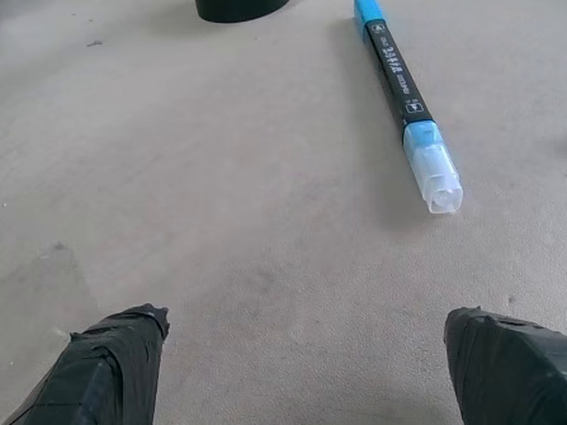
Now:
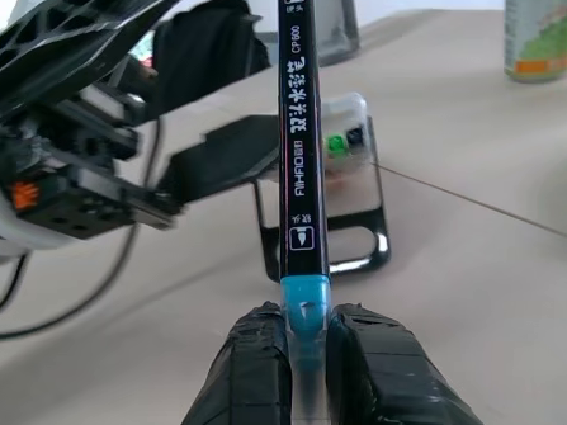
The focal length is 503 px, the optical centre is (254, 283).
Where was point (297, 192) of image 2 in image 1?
moved
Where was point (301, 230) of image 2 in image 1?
moved
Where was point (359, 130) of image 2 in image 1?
out of view
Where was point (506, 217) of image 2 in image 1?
out of view
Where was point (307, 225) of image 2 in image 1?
moved
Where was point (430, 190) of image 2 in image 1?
out of view
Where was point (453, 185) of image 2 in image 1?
out of view
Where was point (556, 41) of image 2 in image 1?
out of view
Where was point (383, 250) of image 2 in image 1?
out of view
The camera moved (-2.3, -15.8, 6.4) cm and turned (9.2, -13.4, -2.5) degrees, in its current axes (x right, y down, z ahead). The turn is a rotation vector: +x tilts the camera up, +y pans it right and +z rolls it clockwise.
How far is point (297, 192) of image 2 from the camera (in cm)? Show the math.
In image 1: it moved, so can't triangulate
Depth by eye ≈ 10.7 cm
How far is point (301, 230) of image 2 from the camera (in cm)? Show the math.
In image 1: it moved, so can't triangulate
Depth by eye ≈ 10.4 cm
